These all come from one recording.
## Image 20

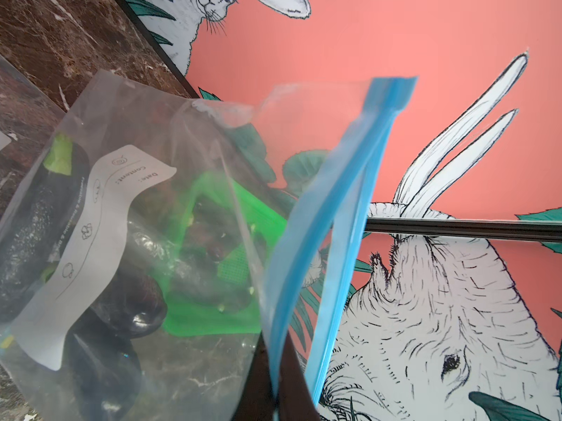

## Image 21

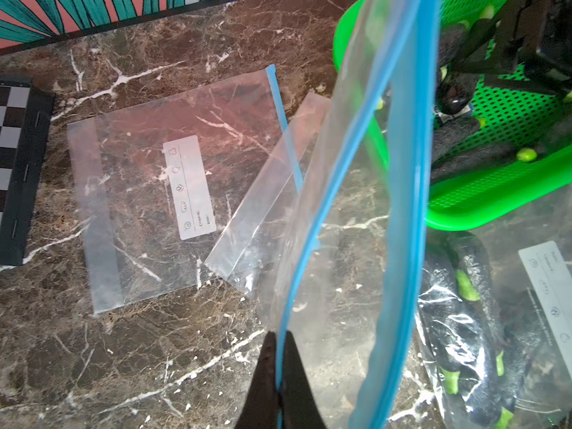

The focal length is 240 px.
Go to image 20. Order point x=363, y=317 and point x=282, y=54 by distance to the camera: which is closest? Point x=282, y=54.
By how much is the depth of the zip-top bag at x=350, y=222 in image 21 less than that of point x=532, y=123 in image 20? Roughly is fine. 68mm.
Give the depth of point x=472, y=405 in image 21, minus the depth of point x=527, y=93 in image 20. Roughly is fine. -77mm.
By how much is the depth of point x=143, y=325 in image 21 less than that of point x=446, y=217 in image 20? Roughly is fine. 352mm.
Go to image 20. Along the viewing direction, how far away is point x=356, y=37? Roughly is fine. 374mm.
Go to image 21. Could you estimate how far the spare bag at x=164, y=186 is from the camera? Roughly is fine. 346mm.
